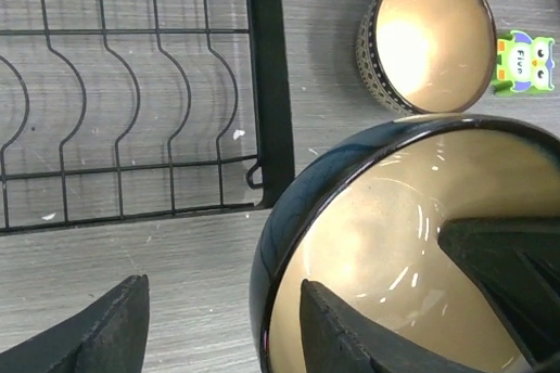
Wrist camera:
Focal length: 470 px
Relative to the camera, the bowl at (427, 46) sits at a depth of 38.4 centimetres.
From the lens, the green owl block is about 42.0 centimetres away.
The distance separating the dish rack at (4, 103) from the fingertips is 24.1 centimetres.
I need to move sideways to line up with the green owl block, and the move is 27.1 centimetres to the right.
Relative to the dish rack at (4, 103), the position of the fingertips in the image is lower.
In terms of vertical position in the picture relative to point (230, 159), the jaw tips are further down.
